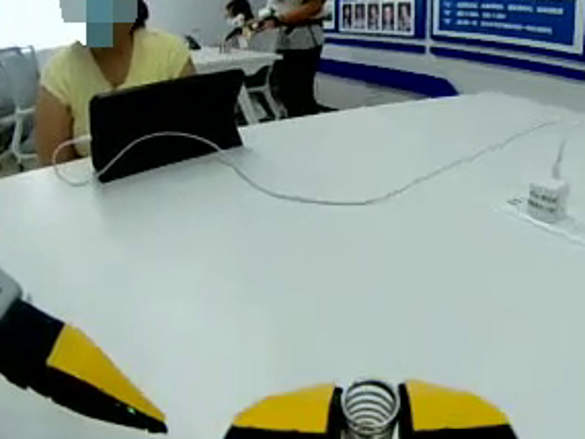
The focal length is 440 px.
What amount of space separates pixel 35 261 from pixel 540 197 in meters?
0.50

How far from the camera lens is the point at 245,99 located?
2.19 meters

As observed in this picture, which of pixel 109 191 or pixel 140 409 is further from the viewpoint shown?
pixel 109 191

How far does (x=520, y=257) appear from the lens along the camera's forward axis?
33.0cm

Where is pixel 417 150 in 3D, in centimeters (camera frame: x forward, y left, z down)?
(59.9, -18.0, -9.9)

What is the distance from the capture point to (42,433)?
7.66 inches

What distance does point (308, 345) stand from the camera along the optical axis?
0.870ft

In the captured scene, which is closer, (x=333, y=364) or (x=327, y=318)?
(x=333, y=364)

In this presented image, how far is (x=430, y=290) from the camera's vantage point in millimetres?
304

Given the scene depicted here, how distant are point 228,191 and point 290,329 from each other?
25.5cm

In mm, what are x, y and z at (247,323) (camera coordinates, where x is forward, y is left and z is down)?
(288, 32, 70)

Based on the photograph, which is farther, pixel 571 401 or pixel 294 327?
pixel 294 327

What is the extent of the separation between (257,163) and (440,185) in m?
0.25

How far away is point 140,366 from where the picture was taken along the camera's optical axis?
0.823 feet

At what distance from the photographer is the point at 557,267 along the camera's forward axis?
1.016 feet

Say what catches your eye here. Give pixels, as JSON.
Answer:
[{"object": "spring", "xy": [368, 421]}]

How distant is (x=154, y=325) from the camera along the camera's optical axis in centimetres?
28.7

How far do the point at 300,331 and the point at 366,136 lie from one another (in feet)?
1.52
